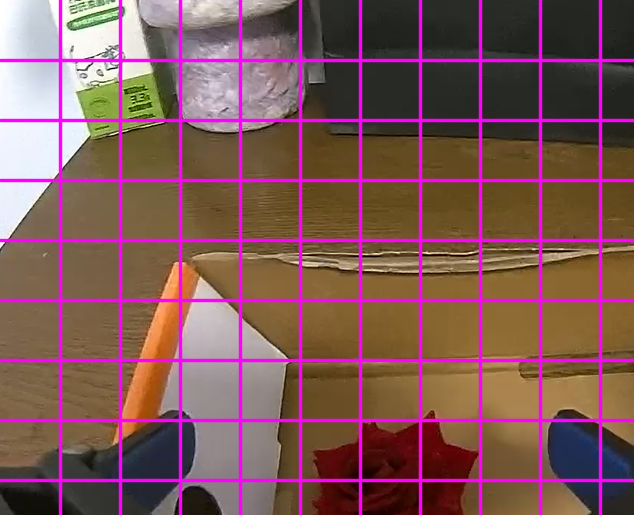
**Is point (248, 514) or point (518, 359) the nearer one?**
point (248, 514)

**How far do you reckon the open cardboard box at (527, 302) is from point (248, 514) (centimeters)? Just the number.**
13.5

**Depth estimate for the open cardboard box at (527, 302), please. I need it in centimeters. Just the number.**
21.1

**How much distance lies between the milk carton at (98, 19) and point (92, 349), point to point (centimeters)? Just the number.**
27.2

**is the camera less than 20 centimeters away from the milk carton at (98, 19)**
nope

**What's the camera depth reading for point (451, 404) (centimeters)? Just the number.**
22.6

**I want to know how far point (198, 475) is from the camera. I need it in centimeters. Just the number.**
17.0

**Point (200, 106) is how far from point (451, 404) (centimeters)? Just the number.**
30.7

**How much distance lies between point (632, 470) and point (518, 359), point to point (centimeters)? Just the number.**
14.8

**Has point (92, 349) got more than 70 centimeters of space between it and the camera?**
nope

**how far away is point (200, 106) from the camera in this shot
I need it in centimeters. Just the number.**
42.4

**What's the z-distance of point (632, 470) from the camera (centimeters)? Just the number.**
9.0

